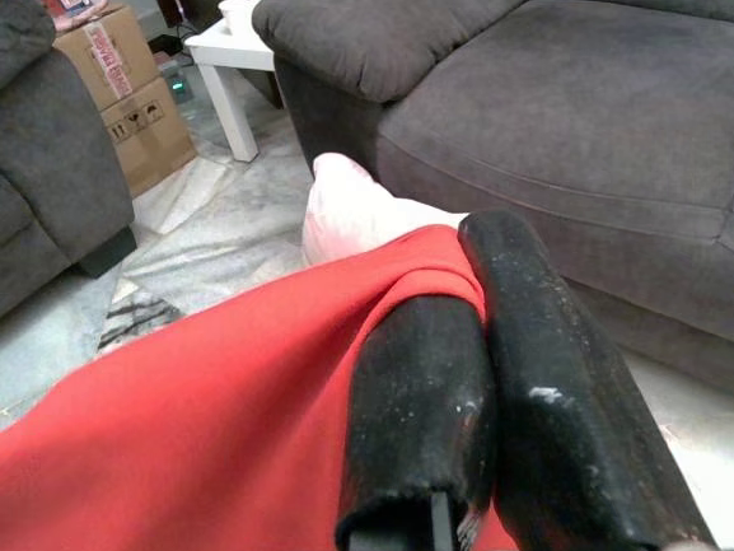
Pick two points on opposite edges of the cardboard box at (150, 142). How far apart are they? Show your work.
Real size ≈ 21.6 cm
Edges: (128, 97), (167, 176)
Apparent size = √((167 − 128)² + (176 − 97)²) = 88 px
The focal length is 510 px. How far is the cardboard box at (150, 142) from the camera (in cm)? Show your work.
Distance from the camera = focal length × real size ÷ apparent size = 510 × 21.6 ÷ 88 = 125.2 cm
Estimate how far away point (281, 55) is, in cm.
79.5
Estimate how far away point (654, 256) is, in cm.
64.1
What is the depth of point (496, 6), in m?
0.92
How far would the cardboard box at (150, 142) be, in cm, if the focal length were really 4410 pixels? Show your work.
Distance from the camera = focal length × real size ÷ apparent size = 4410 × 21.6 ÷ 88 = 1082.5 cm
